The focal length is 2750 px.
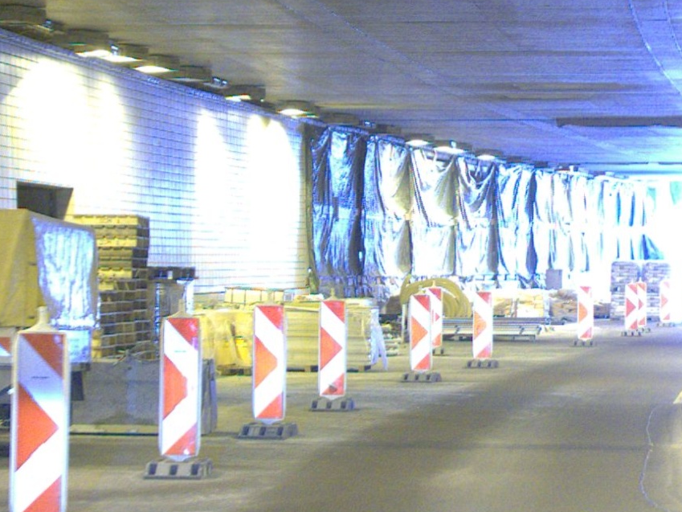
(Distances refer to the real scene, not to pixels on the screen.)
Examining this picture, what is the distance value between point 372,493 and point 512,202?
54332 millimetres

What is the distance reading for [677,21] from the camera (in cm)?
3251

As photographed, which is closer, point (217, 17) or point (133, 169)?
point (217, 17)

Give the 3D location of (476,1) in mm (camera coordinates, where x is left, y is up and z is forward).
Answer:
(-1477, 2757, 30018)

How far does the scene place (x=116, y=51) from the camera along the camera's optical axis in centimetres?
3588

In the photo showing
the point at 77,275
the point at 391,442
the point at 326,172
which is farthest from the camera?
the point at 326,172

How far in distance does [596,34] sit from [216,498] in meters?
17.2

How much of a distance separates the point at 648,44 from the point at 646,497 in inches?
702

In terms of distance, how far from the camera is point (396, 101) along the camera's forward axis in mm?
50176

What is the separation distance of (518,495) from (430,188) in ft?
146

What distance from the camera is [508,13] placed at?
3178 cm

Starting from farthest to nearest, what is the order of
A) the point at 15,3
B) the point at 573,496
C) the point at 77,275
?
the point at 15,3 > the point at 77,275 > the point at 573,496

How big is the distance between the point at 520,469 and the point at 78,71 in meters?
16.3

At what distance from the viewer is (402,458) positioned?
22.2 m

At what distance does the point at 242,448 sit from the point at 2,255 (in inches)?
127

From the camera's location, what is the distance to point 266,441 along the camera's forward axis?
24207mm

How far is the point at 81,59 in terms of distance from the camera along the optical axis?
1421 inches

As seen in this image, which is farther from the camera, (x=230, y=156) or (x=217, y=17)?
(x=230, y=156)

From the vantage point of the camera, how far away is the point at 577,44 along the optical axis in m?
36.2

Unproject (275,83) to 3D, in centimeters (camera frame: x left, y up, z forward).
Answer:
(105, 277, 4451)

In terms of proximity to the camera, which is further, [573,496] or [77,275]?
[77,275]

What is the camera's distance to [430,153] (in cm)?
6334

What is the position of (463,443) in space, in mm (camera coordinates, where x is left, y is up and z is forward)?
(-1078, -1633, 24151)
